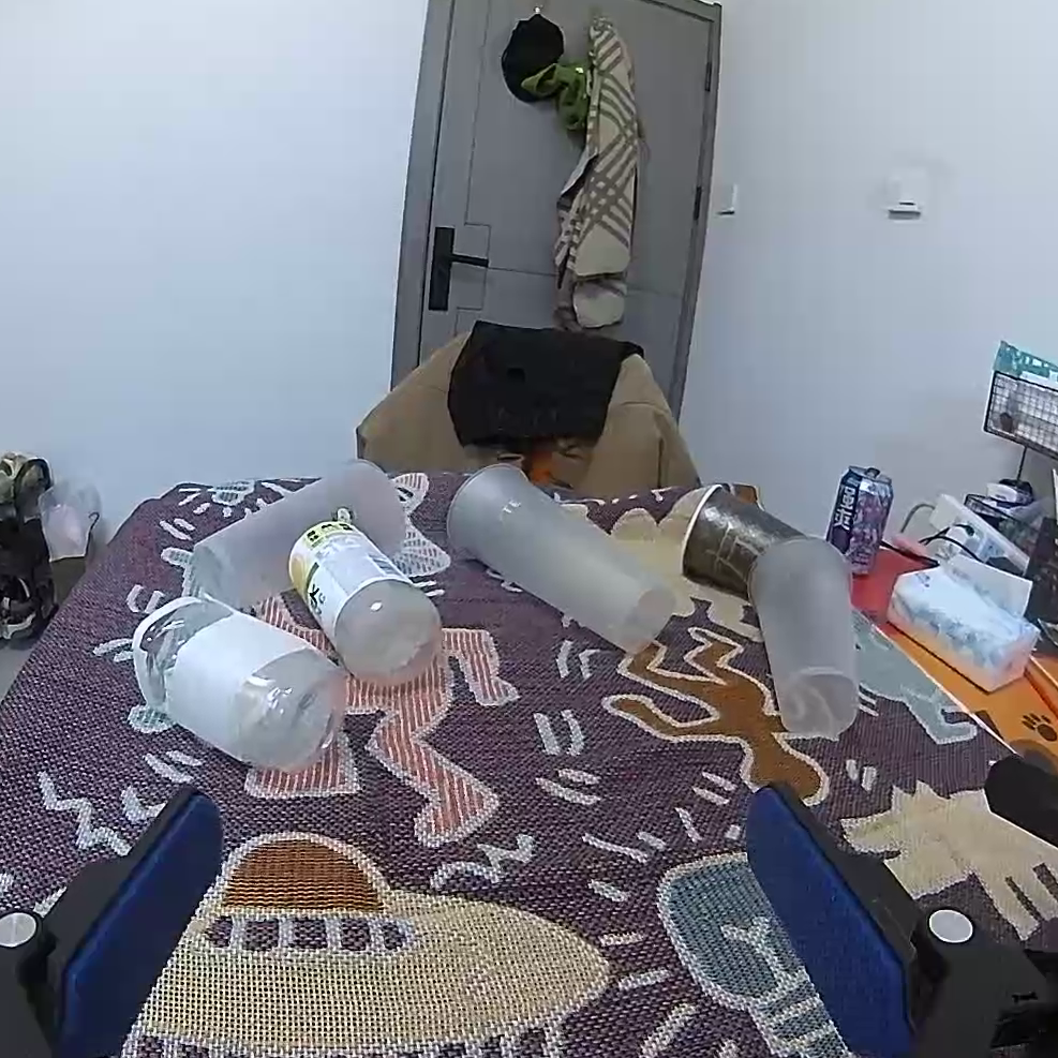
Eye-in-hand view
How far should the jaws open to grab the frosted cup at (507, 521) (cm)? 7.0 cm
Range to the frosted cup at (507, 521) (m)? 0.517 m
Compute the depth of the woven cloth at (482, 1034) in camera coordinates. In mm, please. 204 mm
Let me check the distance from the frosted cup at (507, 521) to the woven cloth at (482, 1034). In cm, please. 38.5 cm
